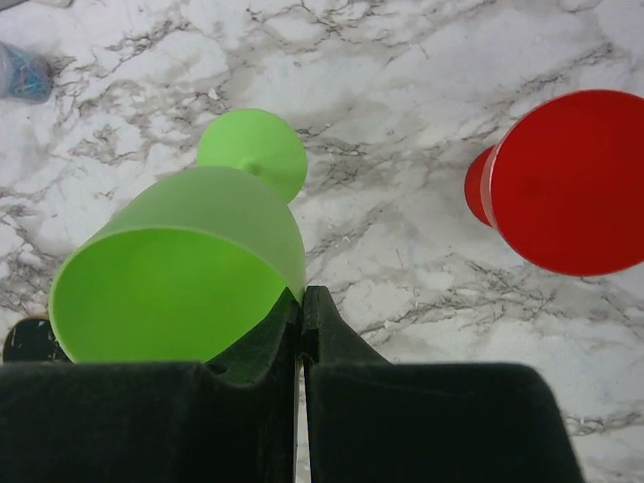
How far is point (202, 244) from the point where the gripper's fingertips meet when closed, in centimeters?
6.6

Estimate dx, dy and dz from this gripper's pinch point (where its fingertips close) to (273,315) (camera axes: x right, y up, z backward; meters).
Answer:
(-0.007, -0.002, 0.039)

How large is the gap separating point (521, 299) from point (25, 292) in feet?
1.865

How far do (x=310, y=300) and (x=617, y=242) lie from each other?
0.148 m

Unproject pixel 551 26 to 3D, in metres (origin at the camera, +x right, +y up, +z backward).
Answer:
(0.179, 0.170, -0.307)

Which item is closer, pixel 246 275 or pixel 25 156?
pixel 246 275

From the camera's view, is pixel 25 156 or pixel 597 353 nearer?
pixel 597 353

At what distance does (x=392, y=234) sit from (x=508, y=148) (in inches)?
7.51

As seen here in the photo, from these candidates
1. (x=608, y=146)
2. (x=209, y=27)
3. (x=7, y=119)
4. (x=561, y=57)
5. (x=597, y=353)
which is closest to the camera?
(x=608, y=146)

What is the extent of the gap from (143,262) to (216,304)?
37 mm

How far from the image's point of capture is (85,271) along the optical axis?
138 millimetres

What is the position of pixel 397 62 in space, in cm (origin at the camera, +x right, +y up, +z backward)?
(6.4, 15.6, -34.0)

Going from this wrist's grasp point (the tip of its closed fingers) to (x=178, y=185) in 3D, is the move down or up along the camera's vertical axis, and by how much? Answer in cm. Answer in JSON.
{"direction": "up", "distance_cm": 3.9}

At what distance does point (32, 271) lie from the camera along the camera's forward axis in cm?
48.4

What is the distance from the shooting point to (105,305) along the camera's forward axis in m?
0.150

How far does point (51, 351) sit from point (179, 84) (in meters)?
0.349

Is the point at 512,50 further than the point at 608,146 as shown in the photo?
Yes

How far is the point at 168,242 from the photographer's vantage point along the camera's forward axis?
178mm

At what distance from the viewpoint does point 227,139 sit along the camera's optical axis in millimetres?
259

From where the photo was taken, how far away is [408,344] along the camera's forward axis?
37.8 cm

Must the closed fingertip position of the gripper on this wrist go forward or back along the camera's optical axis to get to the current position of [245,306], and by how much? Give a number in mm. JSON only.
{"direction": "forward", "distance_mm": 33}

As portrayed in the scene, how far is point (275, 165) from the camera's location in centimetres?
26.6

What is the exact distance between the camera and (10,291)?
1.635 feet

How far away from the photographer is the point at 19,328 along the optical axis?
1.561ft

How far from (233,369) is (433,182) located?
30.7cm

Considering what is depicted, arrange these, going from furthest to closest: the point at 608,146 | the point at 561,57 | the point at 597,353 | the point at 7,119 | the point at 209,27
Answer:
the point at 7,119 > the point at 209,27 > the point at 597,353 > the point at 561,57 > the point at 608,146

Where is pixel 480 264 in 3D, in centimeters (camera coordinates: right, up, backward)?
(13.8, -1.8, -34.9)
